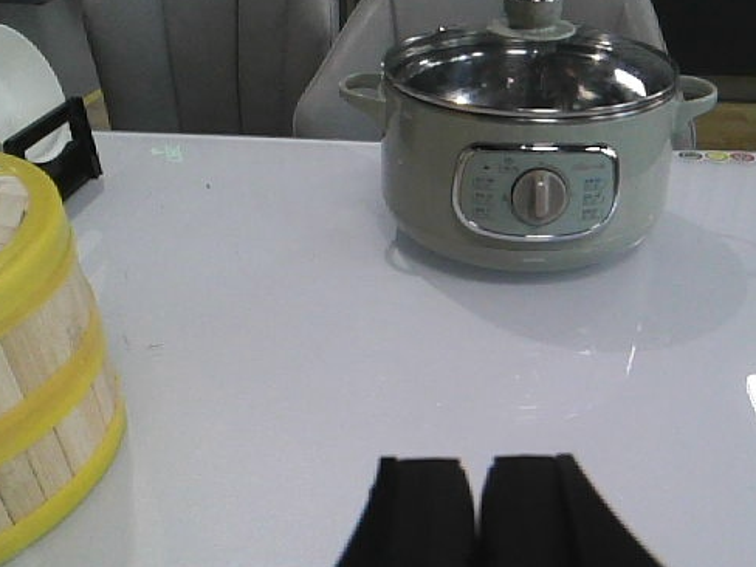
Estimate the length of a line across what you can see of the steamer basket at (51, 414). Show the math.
Actual size ≈ 18.1 cm
Edge pixels: (51, 182), (51, 527)
Apparent size = 527 - 182 = 345 px
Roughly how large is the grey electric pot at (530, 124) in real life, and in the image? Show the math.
Actual size ≈ 25.5 cm
Edge pixels: (384, 60), (658, 213)
Apparent size = √((658 - 384)² + (213 - 60)²) = 314 px
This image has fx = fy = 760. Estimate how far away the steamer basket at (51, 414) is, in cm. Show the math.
Distance = focal length · actual size / apparent size = 760 · 18.1 / 345 = 39.9 cm
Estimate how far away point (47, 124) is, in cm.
66.8
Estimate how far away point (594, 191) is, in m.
0.56
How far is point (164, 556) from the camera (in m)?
0.39
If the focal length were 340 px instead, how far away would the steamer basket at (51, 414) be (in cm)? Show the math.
Distance = focal length · actual size / apparent size = 340 · 18.1 / 345 = 17.8 cm
